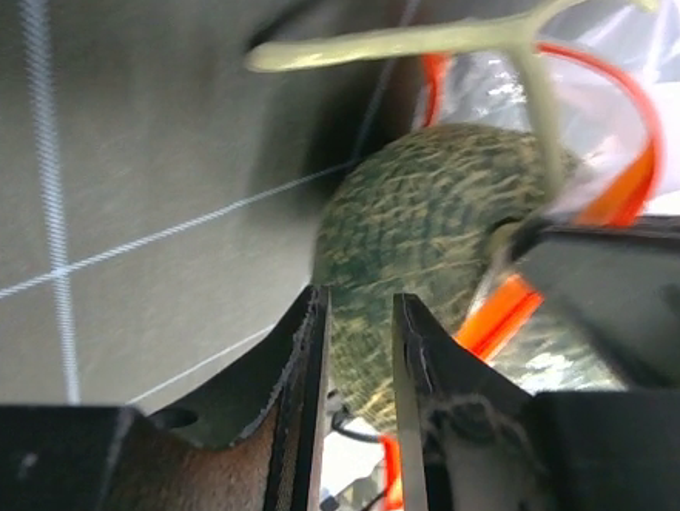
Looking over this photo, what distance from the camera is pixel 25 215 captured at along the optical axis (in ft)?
0.488

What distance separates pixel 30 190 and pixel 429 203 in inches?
4.11

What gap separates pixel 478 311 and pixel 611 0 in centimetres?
20.5

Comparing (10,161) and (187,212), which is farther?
(187,212)

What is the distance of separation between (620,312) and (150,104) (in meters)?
0.124

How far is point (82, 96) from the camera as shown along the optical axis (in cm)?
13.3

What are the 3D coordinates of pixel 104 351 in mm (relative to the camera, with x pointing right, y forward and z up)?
(-83, 221, -34)

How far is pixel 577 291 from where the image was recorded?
0.142 meters

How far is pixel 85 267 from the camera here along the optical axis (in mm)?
179

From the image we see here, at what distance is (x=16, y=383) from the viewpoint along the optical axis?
0.662 ft

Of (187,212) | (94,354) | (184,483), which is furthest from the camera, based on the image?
(94,354)

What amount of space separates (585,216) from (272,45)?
90mm

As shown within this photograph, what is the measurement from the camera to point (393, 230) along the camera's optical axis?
18.1 cm

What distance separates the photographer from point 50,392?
0.219 meters

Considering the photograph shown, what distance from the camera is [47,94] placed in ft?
0.415

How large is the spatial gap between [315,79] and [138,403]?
0.560ft

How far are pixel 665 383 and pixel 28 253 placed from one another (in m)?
0.165

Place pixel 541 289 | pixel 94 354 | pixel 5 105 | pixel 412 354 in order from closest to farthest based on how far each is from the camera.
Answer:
1. pixel 412 354
2. pixel 5 105
3. pixel 541 289
4. pixel 94 354

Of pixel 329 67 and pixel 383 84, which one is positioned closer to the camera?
pixel 329 67

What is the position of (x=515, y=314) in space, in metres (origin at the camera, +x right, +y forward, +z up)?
(0.044, 0.151, -0.015)

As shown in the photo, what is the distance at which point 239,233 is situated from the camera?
0.220m

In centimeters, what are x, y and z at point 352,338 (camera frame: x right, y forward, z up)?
(0.4, 18.9, -2.5)

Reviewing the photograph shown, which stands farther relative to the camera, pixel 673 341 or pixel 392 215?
pixel 392 215
